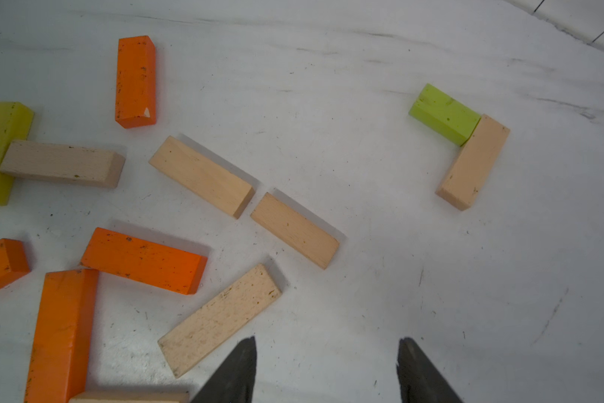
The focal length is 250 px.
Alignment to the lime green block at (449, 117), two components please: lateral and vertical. That's 0.115m right and 0.053m up.
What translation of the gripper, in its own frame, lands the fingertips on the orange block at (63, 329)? The gripper should go 0.190m left, 0.065m down and 0.061m forward.
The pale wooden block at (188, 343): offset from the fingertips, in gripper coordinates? Move 0.101m left, 0.074m down and 0.058m forward.
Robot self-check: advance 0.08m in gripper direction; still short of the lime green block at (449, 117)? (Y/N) Y
